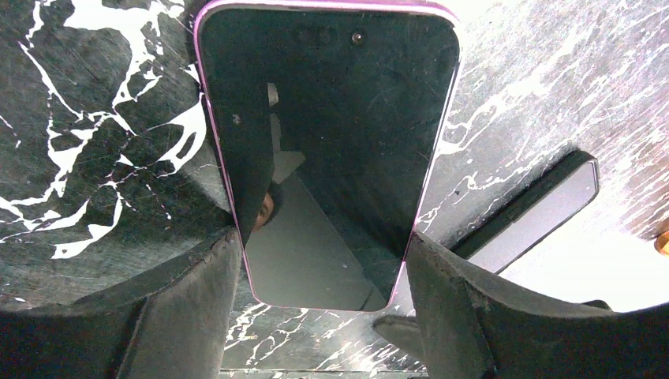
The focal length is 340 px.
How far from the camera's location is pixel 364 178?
0.122 metres

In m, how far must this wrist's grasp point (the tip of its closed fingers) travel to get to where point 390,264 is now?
0.034

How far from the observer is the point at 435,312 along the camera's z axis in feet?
0.349

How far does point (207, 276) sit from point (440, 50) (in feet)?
0.308

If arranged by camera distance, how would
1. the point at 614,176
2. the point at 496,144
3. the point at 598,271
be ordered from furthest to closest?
the point at 598,271
the point at 614,176
the point at 496,144

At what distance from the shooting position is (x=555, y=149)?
219 millimetres

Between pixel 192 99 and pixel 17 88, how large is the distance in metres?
0.041

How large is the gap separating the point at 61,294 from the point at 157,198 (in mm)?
59

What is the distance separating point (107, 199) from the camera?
0.114m

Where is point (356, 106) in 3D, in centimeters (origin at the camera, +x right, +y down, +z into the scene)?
(0.9, -2.6, 10.3)

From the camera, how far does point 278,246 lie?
0.483ft

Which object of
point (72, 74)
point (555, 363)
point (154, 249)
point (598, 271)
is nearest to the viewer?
point (555, 363)

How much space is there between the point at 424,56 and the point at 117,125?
0.296 ft

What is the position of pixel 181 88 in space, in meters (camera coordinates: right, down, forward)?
(-0.044, -0.031, 0.100)

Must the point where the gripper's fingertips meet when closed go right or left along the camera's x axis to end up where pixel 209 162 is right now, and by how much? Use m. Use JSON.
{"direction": "left", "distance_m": 0.040}

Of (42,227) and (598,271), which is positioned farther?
(598,271)

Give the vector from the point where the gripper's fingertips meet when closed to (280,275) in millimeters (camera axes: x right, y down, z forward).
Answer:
(-20, 22, 13)

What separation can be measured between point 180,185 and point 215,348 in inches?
2.26

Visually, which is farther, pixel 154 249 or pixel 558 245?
pixel 558 245

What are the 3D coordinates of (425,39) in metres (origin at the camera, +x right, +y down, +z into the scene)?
(0.025, -0.040, 0.089)

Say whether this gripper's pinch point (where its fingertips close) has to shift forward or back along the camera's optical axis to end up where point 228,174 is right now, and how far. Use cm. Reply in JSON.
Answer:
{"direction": "back", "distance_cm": 2.9}

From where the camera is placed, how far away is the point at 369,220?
13.6 cm

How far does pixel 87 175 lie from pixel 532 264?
1.323ft

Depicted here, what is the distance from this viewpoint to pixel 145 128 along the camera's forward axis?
0.341 ft

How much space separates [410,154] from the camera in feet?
0.372

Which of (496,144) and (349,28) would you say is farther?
(496,144)

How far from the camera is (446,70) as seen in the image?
0.094m
